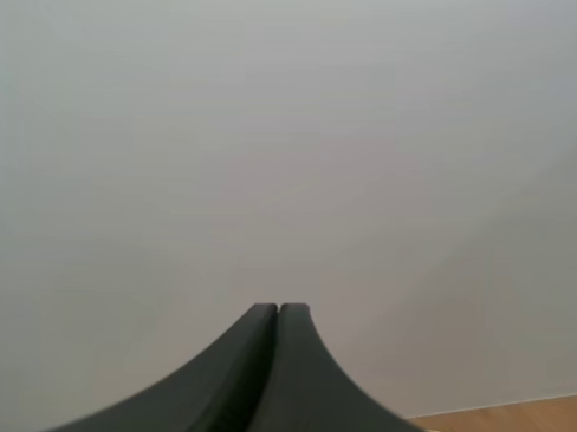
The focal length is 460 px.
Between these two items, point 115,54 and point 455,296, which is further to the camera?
point 455,296

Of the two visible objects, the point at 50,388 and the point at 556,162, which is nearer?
the point at 556,162

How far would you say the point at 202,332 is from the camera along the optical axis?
0.582 metres

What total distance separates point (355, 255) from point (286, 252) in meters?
0.082

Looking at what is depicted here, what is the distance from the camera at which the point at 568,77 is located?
19.42 inches

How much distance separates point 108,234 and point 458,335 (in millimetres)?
446

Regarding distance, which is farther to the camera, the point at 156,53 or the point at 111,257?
the point at 111,257

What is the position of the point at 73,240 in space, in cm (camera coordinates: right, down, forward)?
(-24.6, 2.8, 55.0)

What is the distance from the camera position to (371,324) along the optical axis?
57.5 cm

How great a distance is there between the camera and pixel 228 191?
0.534 meters

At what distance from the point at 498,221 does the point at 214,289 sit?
353 mm

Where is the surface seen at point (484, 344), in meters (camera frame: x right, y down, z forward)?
(0.254, 0.167, 0.578)

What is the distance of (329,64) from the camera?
49.5 cm

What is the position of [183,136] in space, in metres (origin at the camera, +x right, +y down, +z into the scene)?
(-0.115, -0.088, 0.518)

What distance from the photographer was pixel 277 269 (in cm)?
55.8

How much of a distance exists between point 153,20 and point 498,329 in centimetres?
54.7

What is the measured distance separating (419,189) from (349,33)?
19.2 centimetres

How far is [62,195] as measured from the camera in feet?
1.757

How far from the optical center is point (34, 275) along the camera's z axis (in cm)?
56.2

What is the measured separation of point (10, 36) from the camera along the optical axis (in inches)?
19.20

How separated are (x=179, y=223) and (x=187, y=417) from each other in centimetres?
49.5
